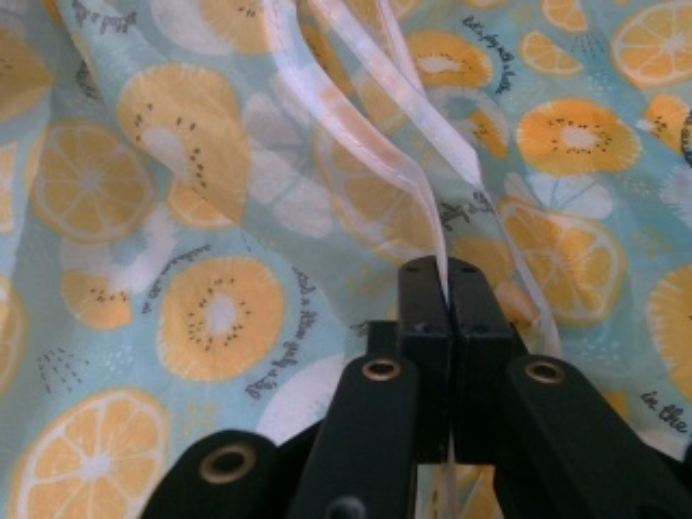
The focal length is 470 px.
<question>Find the real distance, not the image one, between point x=615, y=171 and point x=308, y=414. Measure in cm.</question>
<answer>14.0 cm</answer>
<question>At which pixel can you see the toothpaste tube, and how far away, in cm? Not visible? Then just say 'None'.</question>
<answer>None</answer>
<question>How far does the camera sit from the cloth at x=200, y=163? Measure in cm. Not visible? Then just say 'None'.</question>
<answer>15.0 cm</answer>
<question>Are the camera and point x=132, y=65 less than 6.2 cm apart? Return a boolean.</question>
<answer>False</answer>
